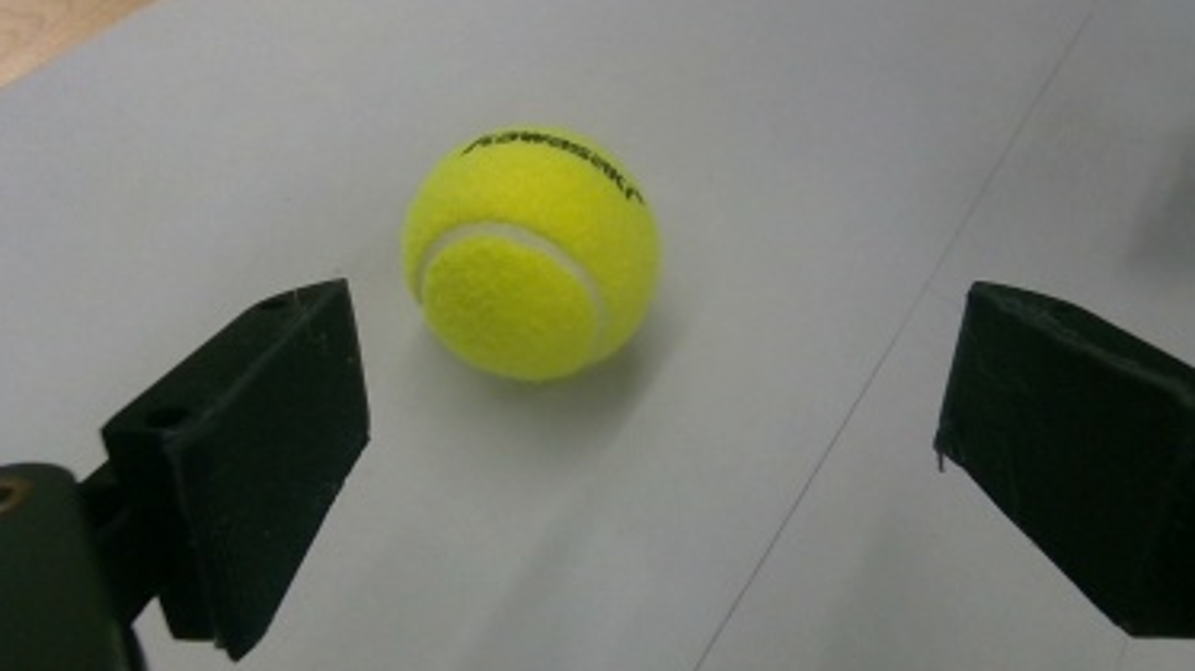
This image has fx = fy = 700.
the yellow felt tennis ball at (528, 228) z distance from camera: 15.4 centimetres
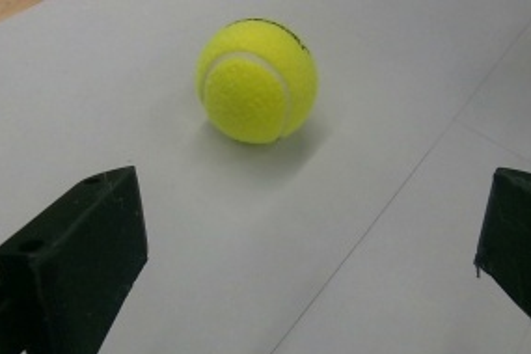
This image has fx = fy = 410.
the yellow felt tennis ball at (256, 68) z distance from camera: 19.7 centimetres
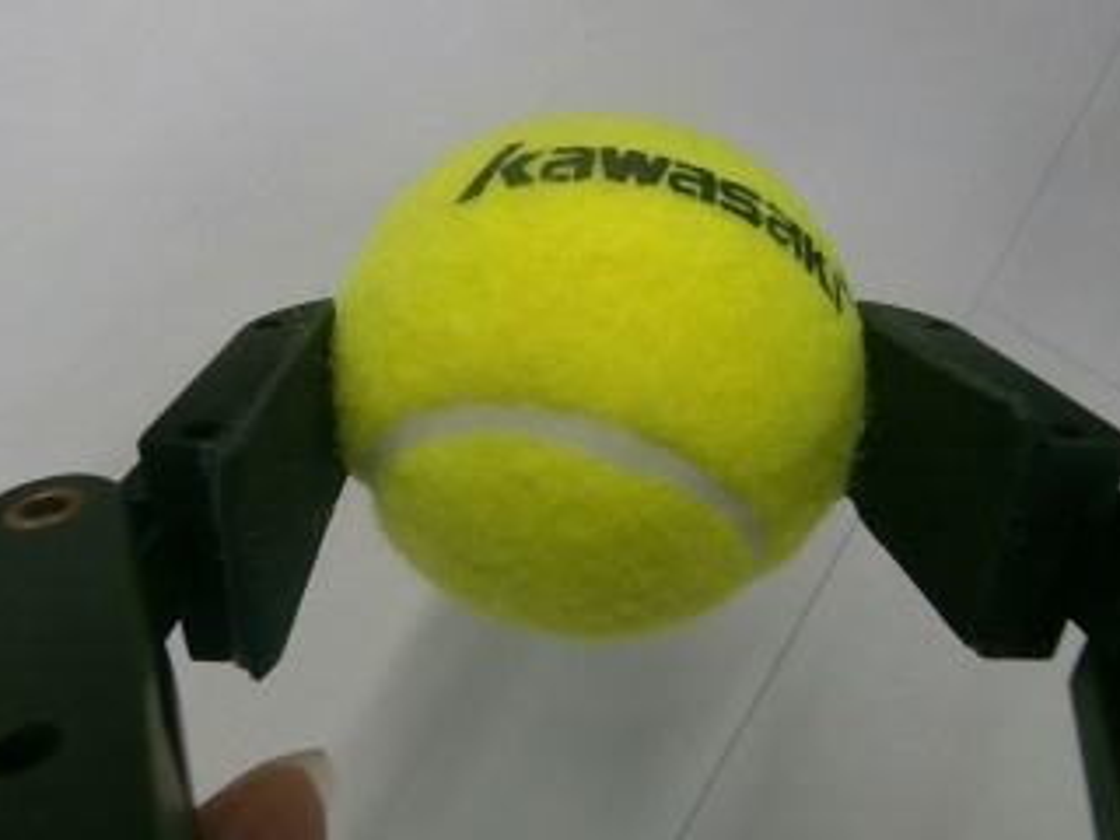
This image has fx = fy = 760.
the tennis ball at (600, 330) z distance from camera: 8.1 centimetres
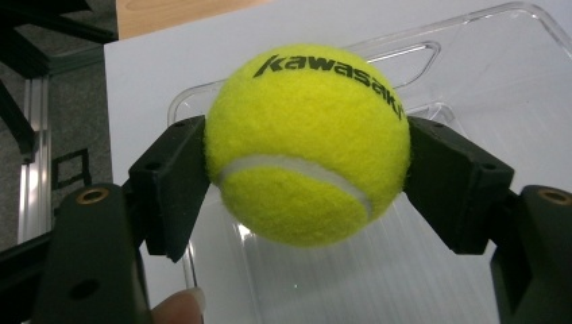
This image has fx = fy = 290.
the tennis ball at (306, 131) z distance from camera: 8.1 centimetres
